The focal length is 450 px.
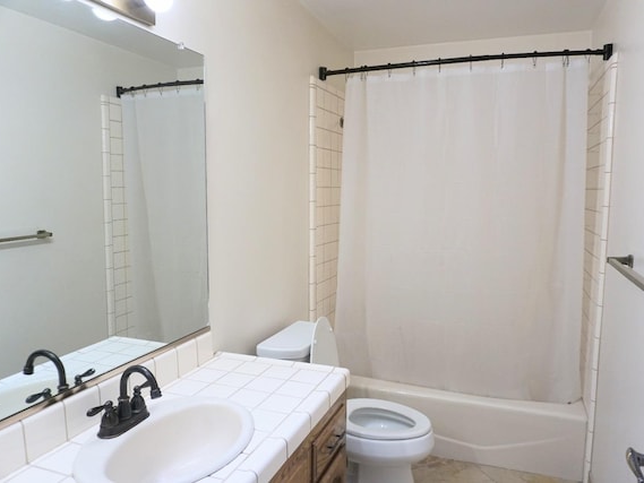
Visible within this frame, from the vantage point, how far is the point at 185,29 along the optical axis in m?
1.55

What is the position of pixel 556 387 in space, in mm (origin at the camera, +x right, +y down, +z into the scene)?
(1276, 795, 2412)

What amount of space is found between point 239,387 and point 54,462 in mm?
539

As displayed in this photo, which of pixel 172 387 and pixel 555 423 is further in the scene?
pixel 555 423

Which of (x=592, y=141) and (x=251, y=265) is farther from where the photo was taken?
(x=592, y=141)

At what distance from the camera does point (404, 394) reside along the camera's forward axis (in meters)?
2.60

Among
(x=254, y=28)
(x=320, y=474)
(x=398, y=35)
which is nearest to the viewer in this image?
(x=320, y=474)

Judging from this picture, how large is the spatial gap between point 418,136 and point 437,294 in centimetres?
90

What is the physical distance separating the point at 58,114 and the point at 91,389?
734 mm

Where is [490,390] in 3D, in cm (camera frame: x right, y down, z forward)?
(96, 85, 252)

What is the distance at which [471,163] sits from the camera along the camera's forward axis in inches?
94.6

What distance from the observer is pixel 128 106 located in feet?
4.60

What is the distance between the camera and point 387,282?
104 inches

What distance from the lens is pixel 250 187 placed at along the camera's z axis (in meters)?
1.99

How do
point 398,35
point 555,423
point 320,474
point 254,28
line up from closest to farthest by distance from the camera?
1. point 320,474
2. point 254,28
3. point 555,423
4. point 398,35

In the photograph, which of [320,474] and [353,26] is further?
[353,26]

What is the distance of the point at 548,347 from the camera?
2.41 meters

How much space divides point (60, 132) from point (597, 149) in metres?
2.44

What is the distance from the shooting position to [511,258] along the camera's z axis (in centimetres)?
240

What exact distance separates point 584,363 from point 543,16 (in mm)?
1921

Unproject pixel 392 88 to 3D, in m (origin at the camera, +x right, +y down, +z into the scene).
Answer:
(0.39, -0.85, 2.50)

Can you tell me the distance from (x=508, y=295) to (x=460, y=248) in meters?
0.37

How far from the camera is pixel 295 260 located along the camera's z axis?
8.10 ft
